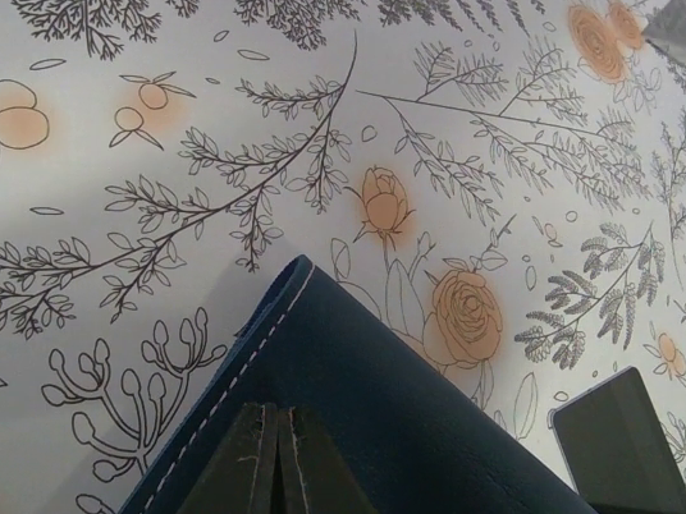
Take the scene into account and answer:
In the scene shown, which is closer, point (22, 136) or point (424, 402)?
point (22, 136)

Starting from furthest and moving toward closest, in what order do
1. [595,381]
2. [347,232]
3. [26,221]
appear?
[595,381], [347,232], [26,221]

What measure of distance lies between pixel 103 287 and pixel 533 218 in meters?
0.144

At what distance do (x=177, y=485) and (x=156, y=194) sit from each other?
0.057 metres

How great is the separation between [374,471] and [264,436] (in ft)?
0.131

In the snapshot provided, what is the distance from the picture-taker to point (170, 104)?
0.122 meters

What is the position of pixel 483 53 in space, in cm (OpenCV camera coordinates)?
(5.0, -7.4, 20.6)

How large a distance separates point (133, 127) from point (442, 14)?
129 mm

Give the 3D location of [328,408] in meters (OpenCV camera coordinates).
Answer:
(-0.003, 0.030, 0.111)

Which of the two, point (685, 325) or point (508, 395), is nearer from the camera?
point (508, 395)

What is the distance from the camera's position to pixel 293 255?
131mm

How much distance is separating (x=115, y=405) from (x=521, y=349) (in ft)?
0.389

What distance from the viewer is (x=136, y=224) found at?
10.9cm

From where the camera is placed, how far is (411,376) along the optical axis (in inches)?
4.79

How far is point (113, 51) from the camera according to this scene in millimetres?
116

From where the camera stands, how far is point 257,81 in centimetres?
13.9

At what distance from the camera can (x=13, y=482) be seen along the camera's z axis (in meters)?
0.085

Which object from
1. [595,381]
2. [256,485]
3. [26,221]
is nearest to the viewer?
[256,485]

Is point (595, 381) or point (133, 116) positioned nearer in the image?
point (133, 116)

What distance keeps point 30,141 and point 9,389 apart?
0.154 ft

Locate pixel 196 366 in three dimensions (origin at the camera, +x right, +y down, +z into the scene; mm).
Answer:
(-29, 22, 109)

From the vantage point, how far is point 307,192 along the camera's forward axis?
139 millimetres

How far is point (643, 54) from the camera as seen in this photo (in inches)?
11.56
